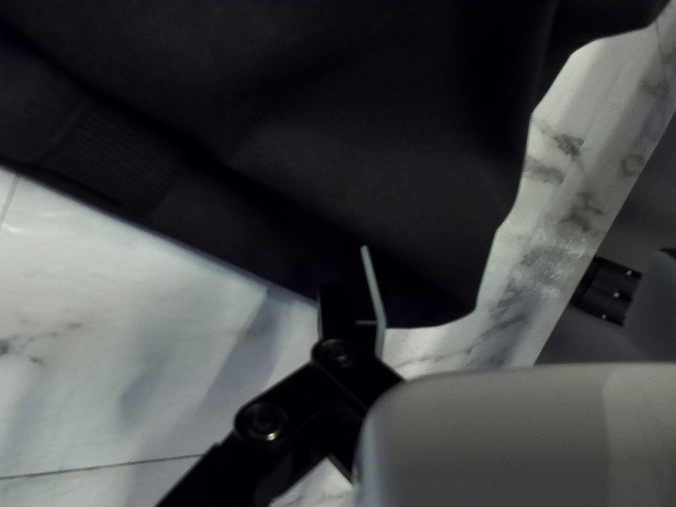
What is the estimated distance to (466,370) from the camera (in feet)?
1.171

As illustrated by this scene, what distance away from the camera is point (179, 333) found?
0.156 m

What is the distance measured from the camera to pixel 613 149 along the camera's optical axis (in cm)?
38.4

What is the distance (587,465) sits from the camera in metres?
0.068

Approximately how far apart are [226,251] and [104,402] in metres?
0.060

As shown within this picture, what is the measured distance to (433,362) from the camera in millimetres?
312

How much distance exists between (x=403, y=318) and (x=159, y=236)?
4.03 inches

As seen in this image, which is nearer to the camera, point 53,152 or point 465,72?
point 53,152

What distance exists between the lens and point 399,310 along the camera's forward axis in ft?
0.638

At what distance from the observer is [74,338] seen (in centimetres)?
13.0

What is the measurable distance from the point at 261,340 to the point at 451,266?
75 mm

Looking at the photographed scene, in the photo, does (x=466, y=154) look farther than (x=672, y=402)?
Yes

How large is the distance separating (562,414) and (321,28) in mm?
91

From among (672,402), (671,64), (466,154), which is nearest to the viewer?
(672,402)

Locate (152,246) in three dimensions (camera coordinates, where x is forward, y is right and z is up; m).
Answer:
(0.137, -0.053, 0.002)

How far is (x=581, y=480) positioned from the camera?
0.215 feet

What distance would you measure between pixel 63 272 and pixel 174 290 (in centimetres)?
3.5

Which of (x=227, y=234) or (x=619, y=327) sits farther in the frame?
(x=619, y=327)

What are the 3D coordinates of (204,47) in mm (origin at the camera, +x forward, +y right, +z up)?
(97, -27, 41)

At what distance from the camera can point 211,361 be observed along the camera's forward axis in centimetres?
17.2

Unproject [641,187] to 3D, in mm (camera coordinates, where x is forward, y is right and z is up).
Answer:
(482, 278, 61)

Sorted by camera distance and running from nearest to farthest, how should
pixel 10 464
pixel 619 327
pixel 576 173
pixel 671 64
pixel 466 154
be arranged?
pixel 10 464 → pixel 466 154 → pixel 576 173 → pixel 671 64 → pixel 619 327
